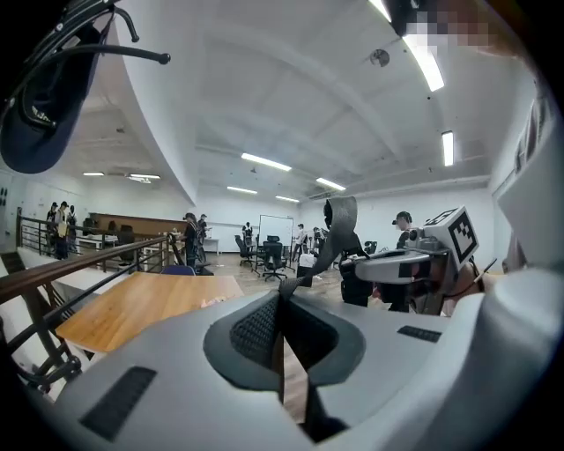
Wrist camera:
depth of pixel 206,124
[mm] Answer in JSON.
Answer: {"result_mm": 2320}
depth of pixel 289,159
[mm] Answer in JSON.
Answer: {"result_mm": 3871}
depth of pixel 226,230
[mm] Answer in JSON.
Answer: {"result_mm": 5443}
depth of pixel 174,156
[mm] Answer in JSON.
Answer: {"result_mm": 1679}
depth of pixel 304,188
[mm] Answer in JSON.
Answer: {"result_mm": 5845}
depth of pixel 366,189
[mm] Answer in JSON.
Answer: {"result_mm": 4437}
